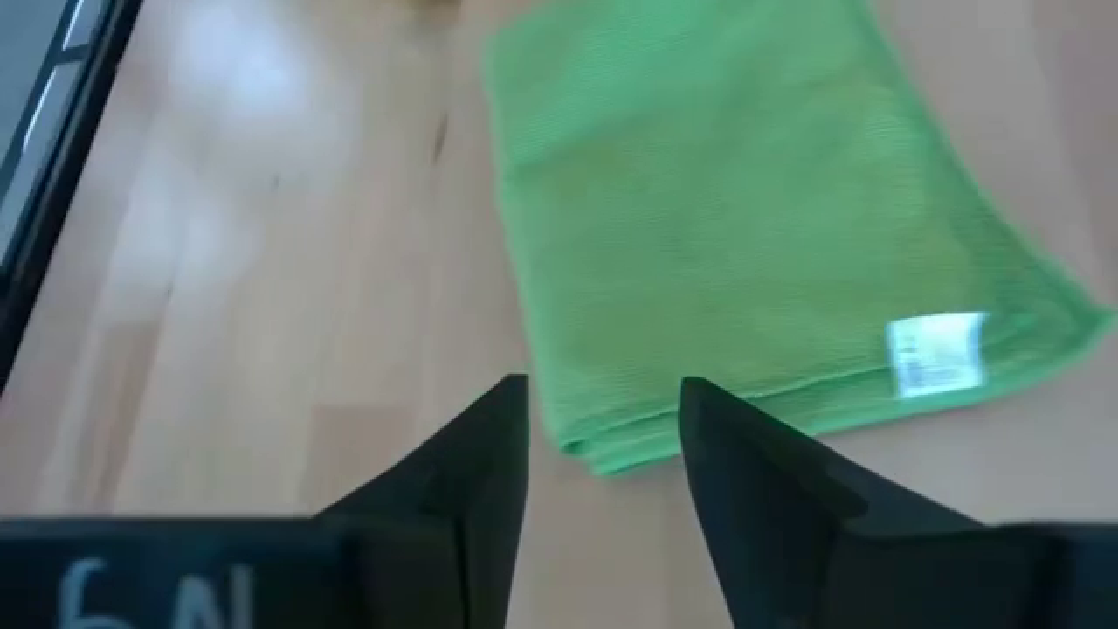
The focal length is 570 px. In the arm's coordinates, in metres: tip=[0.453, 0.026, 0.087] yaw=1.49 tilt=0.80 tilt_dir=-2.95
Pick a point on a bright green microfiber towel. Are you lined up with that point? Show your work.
Bright green microfiber towel: at (734, 212)
Spot straight below the gripper: (663, 474)
Error right in the picture ~ 0.034 m
Error up in the picture ~ 0.090 m
Picture right, in the arm's axes = (cos(yaw), sin(yaw)) = (cos(1.49), sin(1.49)) = (0.081, 0.997)
Picture up, in the arm's axes = (-sin(yaw), cos(yaw)) = (-0.997, 0.081)
Move = error right * picture right + error up * picture up = 0.034 * (0.081, 0.997) + 0.090 * (-0.997, 0.081) = (-0.087, 0.041) m
Goal = tip + move = (0.453, 0.026) + (-0.087, 0.041) = (0.366, 0.067) m
Distance to move = sqrt((-0.087)**2 + 0.041**2) = 0.096 m
Lined up (within 0.02 m)? 0.096 >= 0.02, so no
